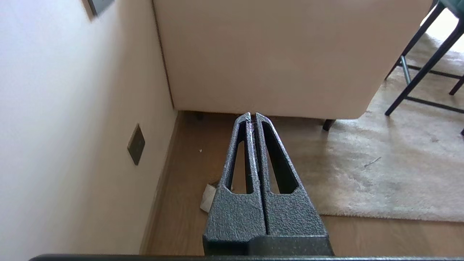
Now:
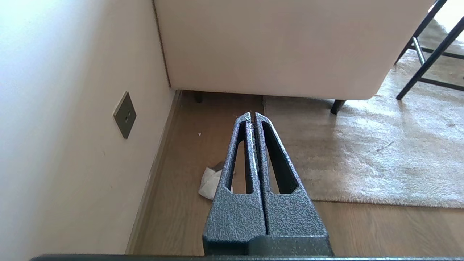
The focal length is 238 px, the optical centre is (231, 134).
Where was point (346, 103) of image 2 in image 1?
[337, 120]
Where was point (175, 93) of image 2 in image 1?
[178, 114]
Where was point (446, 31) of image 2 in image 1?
[436, 45]
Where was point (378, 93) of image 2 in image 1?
[368, 109]
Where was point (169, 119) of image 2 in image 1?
[172, 137]
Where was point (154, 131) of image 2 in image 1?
[159, 152]
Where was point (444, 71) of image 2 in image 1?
[431, 86]
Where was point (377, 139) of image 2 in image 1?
[365, 155]
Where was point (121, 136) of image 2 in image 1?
[133, 164]
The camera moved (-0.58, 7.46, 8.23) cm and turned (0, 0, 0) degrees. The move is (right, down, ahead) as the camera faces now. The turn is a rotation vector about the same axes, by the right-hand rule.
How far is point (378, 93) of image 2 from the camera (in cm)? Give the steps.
Same point in image 1: (368, 109)
Lens distortion: small
With the camera's turn undone = (368, 109) rotated by (0, 0, 0) degrees = (368, 109)
Disparity in y = 109 - 93 = 16 px
Pixels from centre = 109 - 134 = -25 px
Depth = (focal length * move down - pixels from centre * move ahead) / disparity = (238 * 7.46 - (-25) * 8.23) / 16 = (1775.48 - (-205.75)) / 16 = 1981.23 / 16 = 123.8 cm
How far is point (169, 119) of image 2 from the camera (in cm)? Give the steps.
Same point in image 1: (172, 137)
Lens distortion: small
With the camera's turn undone = (172, 137) rotated by (0, 0, 0) degrees = (172, 137)
Disparity in y = 137 - 119 = 18 px
Pixels from centre = 137 - 134 = 3 px
Depth = (focal length * move down - pixels from centre * move ahead) / disparity = (238 * 7.46 - 3 * 8.23) / 18 = (1775.48 - 24.69) / 18 = 1750.79 / 18 = 97.3 cm
